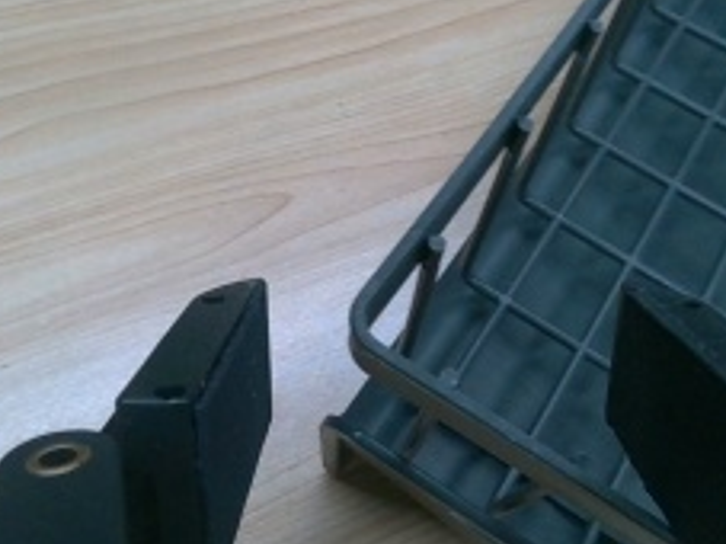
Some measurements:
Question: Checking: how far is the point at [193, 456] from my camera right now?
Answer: 6.9 centimeters.

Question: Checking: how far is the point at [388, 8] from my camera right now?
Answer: 25.6 centimeters.

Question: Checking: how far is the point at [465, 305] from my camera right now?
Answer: 20.2 centimeters.

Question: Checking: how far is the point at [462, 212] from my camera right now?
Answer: 22.2 centimeters.

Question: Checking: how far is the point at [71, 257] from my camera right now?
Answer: 20.4 centimeters.

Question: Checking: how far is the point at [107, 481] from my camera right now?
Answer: 6.1 centimeters.

